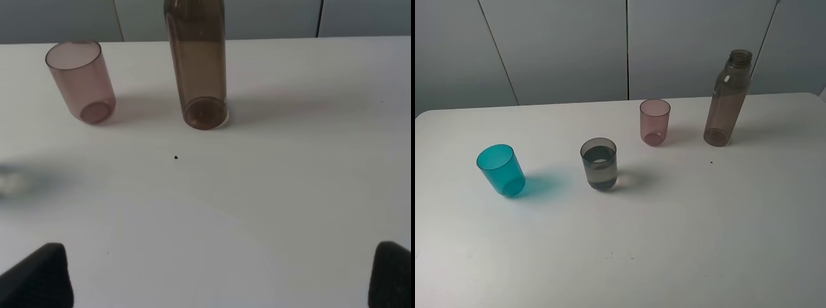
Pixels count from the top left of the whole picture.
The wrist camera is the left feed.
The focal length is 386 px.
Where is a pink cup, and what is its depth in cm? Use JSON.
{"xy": [81, 81], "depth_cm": 45.6}
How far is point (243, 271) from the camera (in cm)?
36.1
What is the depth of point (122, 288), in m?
0.36
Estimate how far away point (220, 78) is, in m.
0.44
